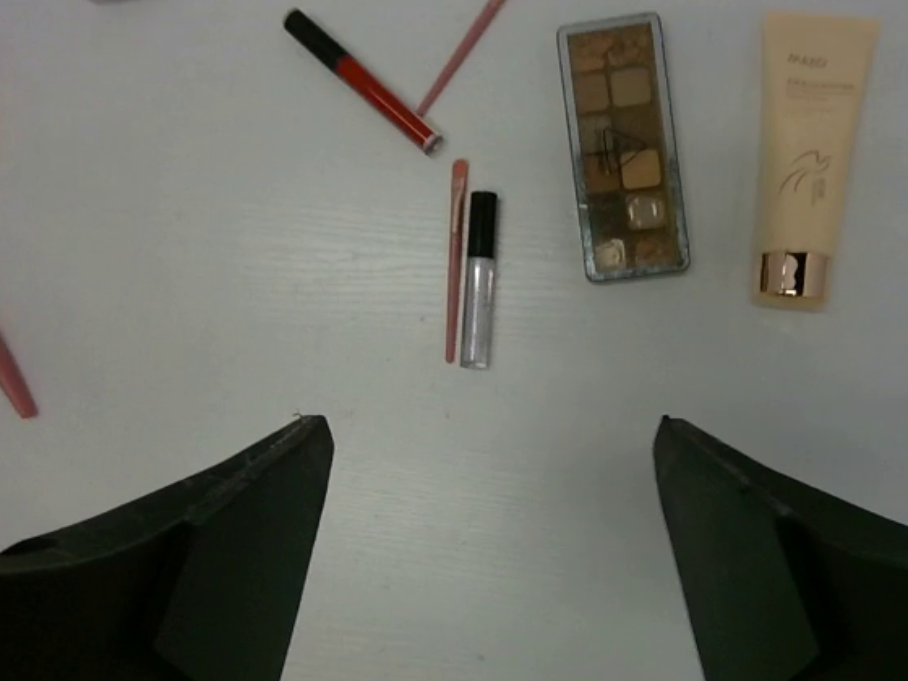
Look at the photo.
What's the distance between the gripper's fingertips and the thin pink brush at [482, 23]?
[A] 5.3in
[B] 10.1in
[B]
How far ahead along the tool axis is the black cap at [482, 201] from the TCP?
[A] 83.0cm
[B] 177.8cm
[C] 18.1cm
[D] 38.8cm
[C]
